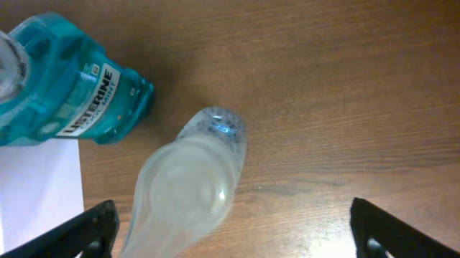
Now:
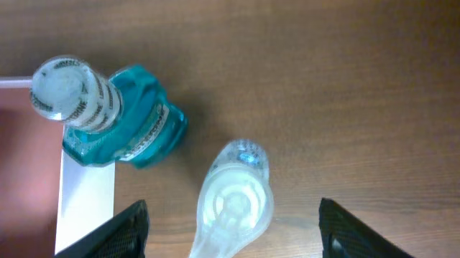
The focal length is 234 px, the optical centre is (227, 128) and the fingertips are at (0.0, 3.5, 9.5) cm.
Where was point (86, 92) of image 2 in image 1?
out of view
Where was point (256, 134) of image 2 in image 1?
[234, 96]
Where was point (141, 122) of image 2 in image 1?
[69, 87]
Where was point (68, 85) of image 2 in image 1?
out of view
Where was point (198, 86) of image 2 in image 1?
[163, 45]
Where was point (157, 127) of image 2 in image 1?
[105, 93]
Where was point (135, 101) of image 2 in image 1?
[50, 59]
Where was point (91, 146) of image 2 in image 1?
[3, 120]
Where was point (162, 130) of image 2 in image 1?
[114, 98]
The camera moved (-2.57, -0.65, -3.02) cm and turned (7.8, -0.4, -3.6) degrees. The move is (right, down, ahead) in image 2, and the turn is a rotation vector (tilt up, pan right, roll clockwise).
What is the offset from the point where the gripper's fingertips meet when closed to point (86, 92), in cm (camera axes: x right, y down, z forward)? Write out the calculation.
In image 1: out of view, so can't triangulate
Depth: about 10.8 cm
Right of the camera = (x - centre x) * depth / focal length = (86 - 227) * 10.8 / 234 = -6.5 cm
Down from the camera = (y - centre y) * depth / focal length = (92 - 128) * 10.8 / 234 = -1.7 cm
From the fingertips = (right, down, depth) - fingertips = (-6.5, -1.7, 10.8) - (0.0, 3.5, 9.5) = (-6.5, -5.2, 1.3) cm
Would the fingertips close on that exact spot? no
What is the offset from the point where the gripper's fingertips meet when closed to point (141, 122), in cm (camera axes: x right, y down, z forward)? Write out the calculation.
In image 1: (69, 87)
Lens distortion: small
With the camera's turn undone = (69, 87) rotated by (-7.8, 0.4, 3.6) degrees = (76, 110)
Parallax in x = 76 - 141 = -65 px
Pixels from centre = 76 - 227 = -151 px
Depth = (focal length * move right - pixels from centre * move ahead) / parallax = (234 * (-2.57) - (-151) * (-3.02)) / (-65) = (-601.38 - 456.02) / (-65) = -1057.4 / (-65) = 16.3 cm
Right of the camera = (x - centre x) * depth / focal length = (141 - 227) * 16.3 / 234 = -6.0 cm
Down from the camera = (y - centre y) * depth / focal length = (122 - 128) * 16.3 / 234 = -0.4 cm
From the fingertips = (right, down, depth) - fingertips = (-6.0, -0.4, 16.3) - (0.0, 3.5, 9.5) = (-6.0, -3.9, 6.8) cm
Would the fingertips close on that exact spot? no
